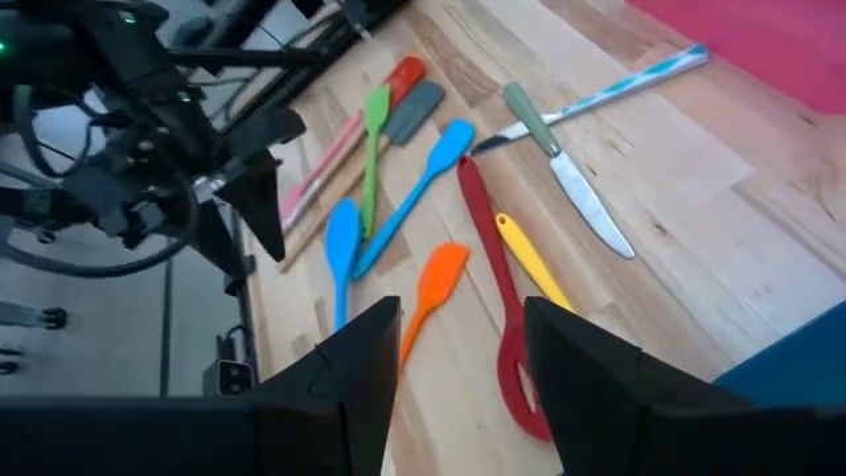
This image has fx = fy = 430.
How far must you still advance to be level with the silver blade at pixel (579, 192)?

25.7 centimeters or so.

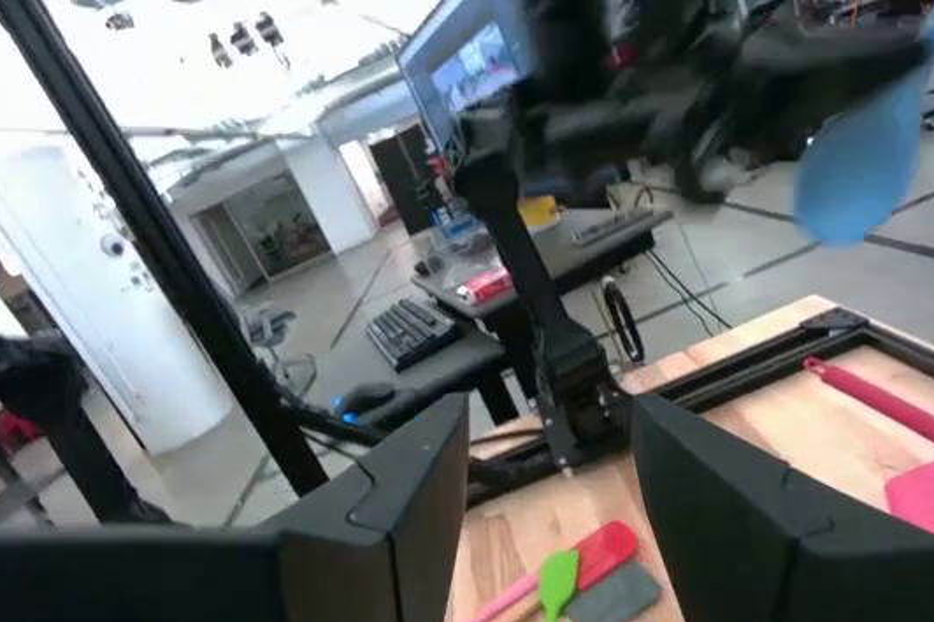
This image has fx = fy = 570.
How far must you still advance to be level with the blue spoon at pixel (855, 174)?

22.3 centimeters or so.

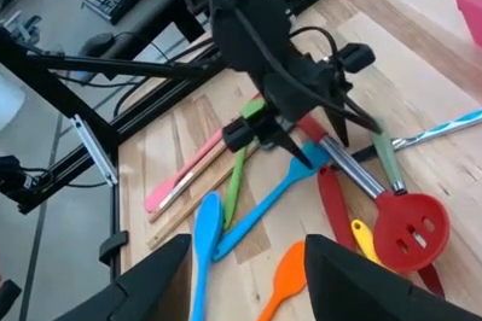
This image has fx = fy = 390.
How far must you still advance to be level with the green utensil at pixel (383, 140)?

32.4 centimeters or so.

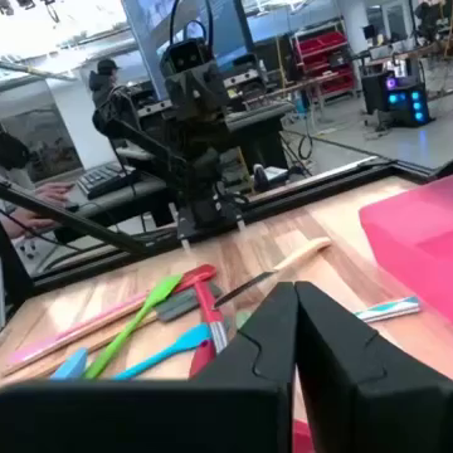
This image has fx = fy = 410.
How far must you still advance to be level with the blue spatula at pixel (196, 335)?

28.3 centimeters or so.

